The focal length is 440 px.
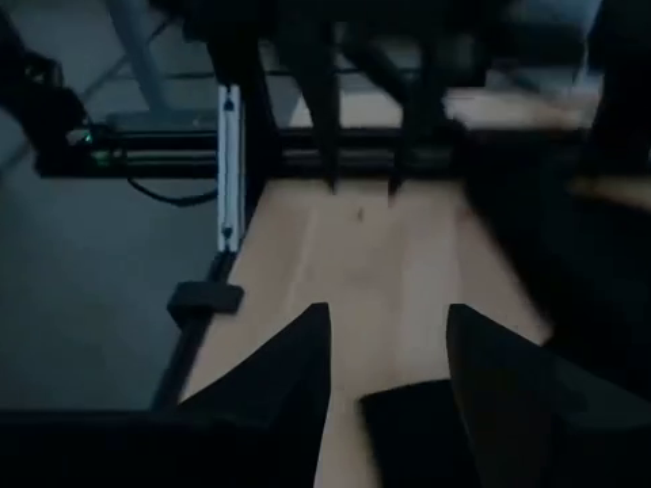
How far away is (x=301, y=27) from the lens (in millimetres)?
206

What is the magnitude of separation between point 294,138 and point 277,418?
0.440 m

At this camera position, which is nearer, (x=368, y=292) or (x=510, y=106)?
(x=368, y=292)

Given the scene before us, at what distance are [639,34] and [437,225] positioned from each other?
0.214 m

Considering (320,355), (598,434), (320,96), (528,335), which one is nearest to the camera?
(598,434)

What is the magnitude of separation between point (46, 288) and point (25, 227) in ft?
1.395

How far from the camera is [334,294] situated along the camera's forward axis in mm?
355

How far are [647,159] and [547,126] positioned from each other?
3.84 inches

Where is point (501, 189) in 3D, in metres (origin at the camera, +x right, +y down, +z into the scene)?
(0.169, -0.053, 0.413)

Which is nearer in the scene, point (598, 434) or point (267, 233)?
point (598, 434)

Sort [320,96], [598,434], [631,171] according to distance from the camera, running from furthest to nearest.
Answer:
[631,171]
[320,96]
[598,434]

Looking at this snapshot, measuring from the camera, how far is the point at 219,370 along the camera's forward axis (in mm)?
321

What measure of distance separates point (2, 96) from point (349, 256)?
0.384 meters

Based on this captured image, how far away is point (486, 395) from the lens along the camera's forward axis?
82mm

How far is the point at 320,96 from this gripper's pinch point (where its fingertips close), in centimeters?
14.9

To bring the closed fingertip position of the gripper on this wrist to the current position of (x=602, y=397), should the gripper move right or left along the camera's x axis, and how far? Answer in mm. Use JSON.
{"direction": "right", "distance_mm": 23}

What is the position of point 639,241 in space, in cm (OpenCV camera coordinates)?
(26.0, -0.2, 34.8)

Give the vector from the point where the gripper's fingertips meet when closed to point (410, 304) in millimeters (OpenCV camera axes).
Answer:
(50, 28, 230)

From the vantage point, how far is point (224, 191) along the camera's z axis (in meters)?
0.407

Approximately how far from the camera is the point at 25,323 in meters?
1.433

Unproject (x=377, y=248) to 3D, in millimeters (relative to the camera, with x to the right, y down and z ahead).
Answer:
(46, 4, 383)

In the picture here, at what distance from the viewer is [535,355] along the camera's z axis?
0.074 m

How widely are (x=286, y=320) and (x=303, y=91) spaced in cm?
18.2

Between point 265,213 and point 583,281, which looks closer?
point 583,281

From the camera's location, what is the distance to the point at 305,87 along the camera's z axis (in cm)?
22.0

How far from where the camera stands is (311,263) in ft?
1.248

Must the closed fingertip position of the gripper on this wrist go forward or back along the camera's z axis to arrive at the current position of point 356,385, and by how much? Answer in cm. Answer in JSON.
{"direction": "forward", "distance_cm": 19.0}
